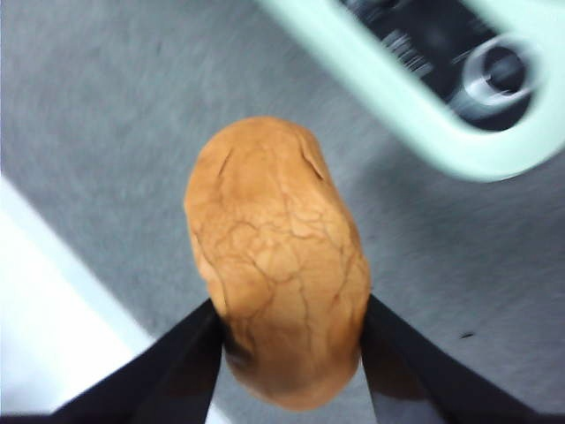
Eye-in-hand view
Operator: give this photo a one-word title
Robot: grasped
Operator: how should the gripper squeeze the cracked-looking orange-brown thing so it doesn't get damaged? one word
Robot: gently
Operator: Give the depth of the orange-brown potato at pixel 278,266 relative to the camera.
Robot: 10.0 cm
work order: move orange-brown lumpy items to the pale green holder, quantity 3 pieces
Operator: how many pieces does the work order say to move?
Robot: the work order says to move 3 pieces.
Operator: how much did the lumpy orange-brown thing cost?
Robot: can't tell from the photo
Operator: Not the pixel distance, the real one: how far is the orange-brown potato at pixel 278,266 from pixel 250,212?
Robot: 1.7 cm
